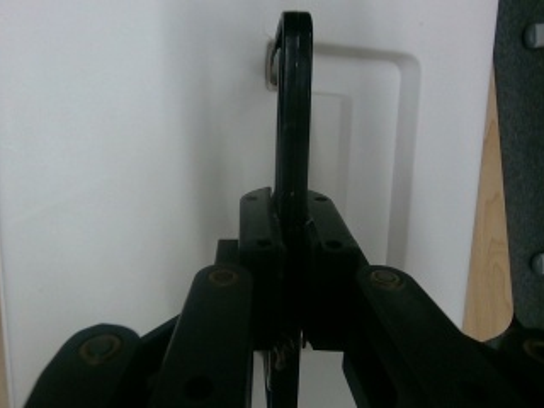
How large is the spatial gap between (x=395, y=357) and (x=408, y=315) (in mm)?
10

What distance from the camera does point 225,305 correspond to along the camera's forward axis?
0.221 ft

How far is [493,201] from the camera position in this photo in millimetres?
424

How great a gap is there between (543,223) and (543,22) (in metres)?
0.630

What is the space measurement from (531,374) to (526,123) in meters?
1.406

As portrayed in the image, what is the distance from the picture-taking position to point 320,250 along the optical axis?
8.1 centimetres

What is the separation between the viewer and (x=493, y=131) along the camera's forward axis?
0.411 m

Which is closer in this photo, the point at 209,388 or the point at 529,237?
the point at 209,388

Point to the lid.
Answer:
(133, 170)

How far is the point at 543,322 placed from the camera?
1.339m

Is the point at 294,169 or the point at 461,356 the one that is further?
the point at 294,169

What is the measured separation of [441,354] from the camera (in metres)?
0.057

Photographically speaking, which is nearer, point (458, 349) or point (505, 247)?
point (458, 349)

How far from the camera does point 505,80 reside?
3.816 feet

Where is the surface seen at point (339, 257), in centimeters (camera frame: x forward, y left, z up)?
(8.1, -1.4, -1.2)

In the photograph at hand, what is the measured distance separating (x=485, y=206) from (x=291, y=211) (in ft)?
1.310

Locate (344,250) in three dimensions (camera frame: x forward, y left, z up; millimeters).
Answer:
(81, -15, -10)

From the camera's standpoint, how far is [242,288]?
0.072 meters
